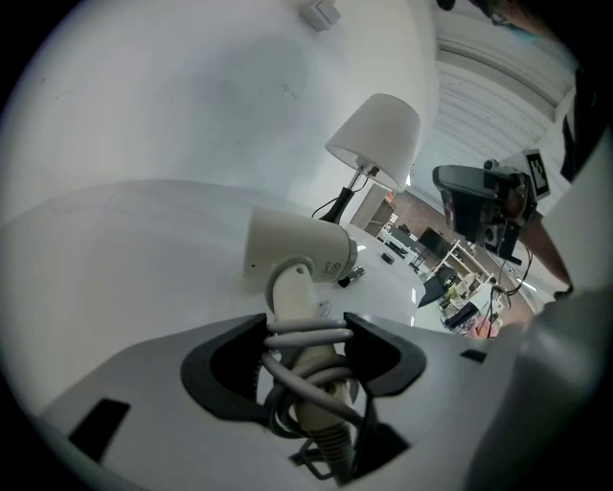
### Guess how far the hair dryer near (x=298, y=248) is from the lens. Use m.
approximately 0.125 m

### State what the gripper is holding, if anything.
The gripper is holding a pale hair dryer by its handle, which has a grey cord wrapped around it.

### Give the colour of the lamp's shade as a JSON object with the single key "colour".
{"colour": "white"}

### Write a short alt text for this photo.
A wide-angle view from a gripper holding a pale hair dryer by its cord-wrapped handle, with a lamp and a cluttered room beyond.

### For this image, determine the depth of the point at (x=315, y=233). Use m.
approximately 0.128 m

